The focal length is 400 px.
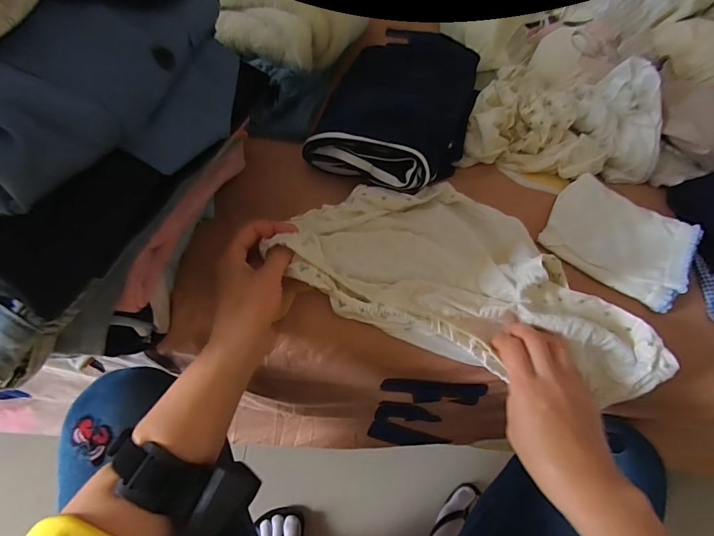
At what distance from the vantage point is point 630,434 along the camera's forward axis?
419mm

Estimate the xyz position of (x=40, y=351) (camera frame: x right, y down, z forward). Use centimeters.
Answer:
(-21.9, 5.8, 27.7)

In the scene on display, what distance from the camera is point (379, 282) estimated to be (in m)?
0.40

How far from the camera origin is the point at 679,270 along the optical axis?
0.40 meters

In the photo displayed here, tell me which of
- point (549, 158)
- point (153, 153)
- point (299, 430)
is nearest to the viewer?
point (153, 153)

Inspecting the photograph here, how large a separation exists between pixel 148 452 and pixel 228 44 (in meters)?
0.48

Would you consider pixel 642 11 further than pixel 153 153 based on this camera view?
Yes

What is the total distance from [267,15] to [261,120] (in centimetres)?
13.1

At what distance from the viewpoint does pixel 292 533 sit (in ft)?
2.19

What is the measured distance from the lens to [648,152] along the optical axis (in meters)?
0.47

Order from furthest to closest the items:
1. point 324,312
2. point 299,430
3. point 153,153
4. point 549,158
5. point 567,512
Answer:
point 299,430 > point 549,158 > point 324,312 > point 567,512 > point 153,153

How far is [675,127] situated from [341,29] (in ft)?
1.34

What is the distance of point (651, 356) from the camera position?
1.167 ft

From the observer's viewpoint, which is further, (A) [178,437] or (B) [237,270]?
(B) [237,270]

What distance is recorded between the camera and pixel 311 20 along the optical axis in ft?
1.57

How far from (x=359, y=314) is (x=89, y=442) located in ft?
0.81

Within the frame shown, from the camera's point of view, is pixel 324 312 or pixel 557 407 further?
pixel 324 312

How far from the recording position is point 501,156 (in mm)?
492

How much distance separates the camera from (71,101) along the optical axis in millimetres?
219

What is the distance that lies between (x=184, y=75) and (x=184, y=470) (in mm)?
284

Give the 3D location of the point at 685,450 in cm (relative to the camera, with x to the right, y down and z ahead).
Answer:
(40.3, 22.4, 49.0)

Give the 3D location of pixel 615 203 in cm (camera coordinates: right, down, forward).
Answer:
(29.1, -7.3, 44.9)

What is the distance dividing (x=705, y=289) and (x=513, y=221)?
20.7cm
